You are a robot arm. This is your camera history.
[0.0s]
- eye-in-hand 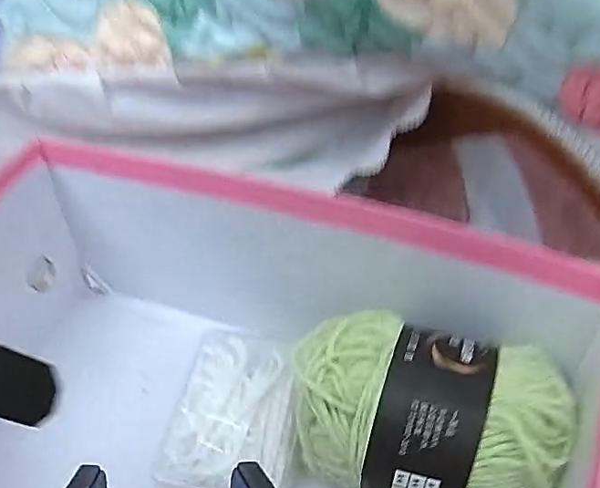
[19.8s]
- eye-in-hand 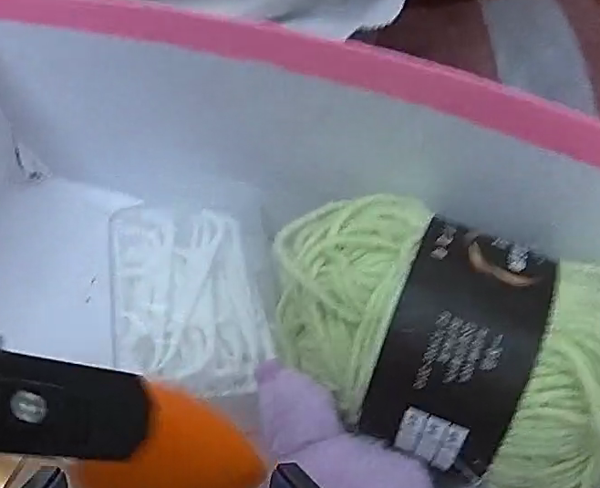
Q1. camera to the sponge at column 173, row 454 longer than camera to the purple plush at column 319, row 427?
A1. No

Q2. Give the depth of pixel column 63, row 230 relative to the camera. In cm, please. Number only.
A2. 28.9

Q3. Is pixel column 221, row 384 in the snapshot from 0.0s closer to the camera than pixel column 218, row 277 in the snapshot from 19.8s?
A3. No

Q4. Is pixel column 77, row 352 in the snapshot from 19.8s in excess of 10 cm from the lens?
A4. Yes

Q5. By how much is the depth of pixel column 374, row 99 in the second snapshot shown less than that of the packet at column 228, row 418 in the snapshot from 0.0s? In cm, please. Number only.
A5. 9.5

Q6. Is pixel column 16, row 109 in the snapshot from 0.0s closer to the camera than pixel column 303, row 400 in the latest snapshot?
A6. No

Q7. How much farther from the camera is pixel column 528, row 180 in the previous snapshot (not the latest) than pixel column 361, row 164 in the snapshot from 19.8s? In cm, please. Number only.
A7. 9.6

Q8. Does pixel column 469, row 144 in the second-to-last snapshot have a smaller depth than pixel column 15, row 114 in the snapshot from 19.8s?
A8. No

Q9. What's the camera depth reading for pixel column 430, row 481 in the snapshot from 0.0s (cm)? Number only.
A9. 25.0

